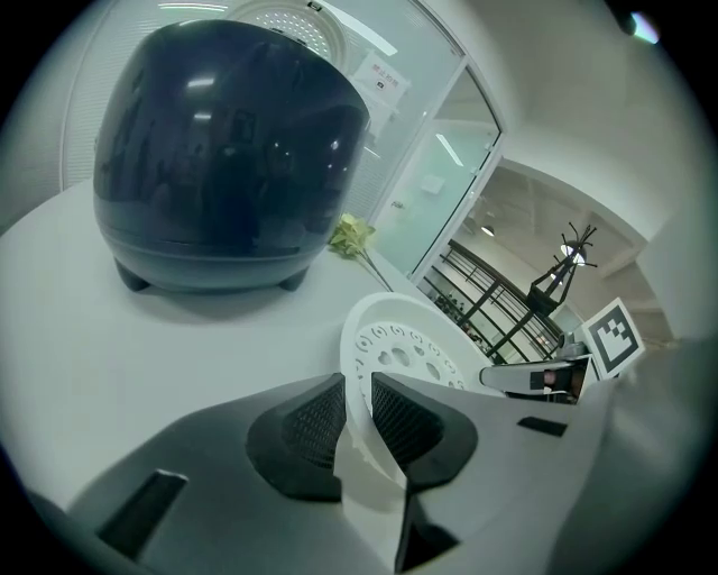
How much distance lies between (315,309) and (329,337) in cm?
4.4

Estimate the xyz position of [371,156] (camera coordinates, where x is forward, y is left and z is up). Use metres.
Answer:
(0.919, -0.098, 0.853)

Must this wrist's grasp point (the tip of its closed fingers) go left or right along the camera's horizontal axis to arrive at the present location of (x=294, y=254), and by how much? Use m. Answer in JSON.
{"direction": "left", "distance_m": 0.064}

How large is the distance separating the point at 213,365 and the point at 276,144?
0.163m

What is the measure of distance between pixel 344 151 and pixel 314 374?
19.9 cm

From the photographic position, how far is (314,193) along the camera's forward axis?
12.3 cm

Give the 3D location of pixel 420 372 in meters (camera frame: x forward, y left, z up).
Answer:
(0.177, -0.073, -0.095)

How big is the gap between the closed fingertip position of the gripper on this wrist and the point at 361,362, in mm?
40

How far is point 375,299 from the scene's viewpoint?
173 mm

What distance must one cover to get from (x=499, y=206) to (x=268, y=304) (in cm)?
487.0

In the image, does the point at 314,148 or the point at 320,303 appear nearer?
the point at 314,148

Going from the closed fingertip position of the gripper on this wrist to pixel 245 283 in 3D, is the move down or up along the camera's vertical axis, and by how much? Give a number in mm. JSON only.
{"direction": "up", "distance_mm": 59}

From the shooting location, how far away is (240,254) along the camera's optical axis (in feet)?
0.348

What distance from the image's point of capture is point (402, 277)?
45.9 centimetres

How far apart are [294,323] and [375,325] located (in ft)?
0.292

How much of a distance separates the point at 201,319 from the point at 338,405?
0.144m

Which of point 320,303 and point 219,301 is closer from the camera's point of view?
point 219,301

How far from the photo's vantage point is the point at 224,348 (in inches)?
4.68

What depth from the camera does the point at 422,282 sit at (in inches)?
87.87

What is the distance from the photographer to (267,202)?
98mm

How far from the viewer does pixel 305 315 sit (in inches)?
7.74

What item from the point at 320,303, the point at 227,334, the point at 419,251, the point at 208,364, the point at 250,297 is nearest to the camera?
the point at 208,364

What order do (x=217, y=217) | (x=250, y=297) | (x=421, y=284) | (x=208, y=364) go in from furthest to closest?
(x=421, y=284) > (x=250, y=297) > (x=208, y=364) > (x=217, y=217)

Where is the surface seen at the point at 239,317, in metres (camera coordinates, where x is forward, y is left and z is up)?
(0.149, 0.117, -0.028)

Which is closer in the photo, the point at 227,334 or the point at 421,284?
the point at 227,334

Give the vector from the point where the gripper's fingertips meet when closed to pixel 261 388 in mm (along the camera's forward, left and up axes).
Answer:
(2, 82, -23)

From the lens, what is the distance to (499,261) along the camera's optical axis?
3.942 meters
